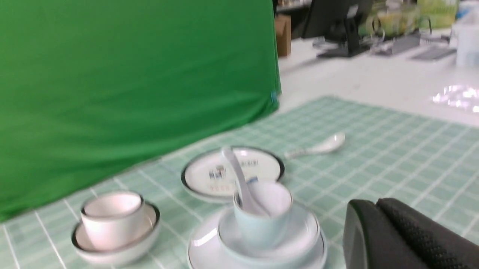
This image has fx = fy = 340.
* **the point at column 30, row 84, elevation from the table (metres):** 0.205
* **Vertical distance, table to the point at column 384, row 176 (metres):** 0.000
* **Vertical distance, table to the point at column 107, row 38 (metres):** 0.256
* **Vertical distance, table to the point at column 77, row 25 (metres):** 0.284
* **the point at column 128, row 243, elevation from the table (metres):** 0.044
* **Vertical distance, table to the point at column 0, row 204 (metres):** 0.028
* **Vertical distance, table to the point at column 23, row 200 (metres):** 0.021
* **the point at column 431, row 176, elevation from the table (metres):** 0.000
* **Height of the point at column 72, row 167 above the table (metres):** 0.047
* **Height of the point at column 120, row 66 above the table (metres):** 0.203
